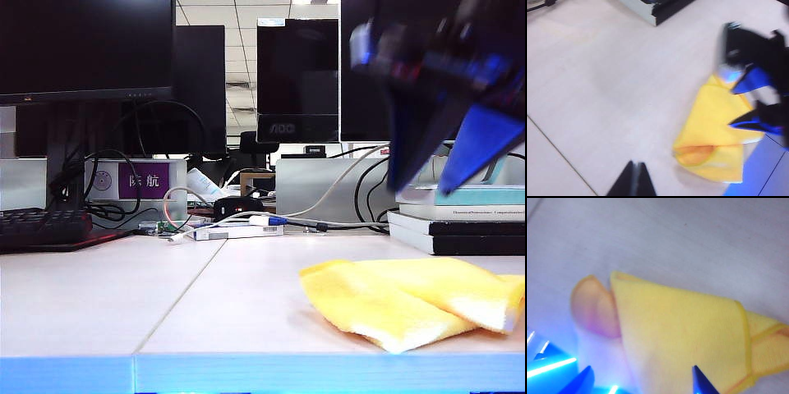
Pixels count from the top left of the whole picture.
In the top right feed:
Q: Measure the gap from the fingertips to the rag @ (x=715, y=136).
A: about 34.9cm
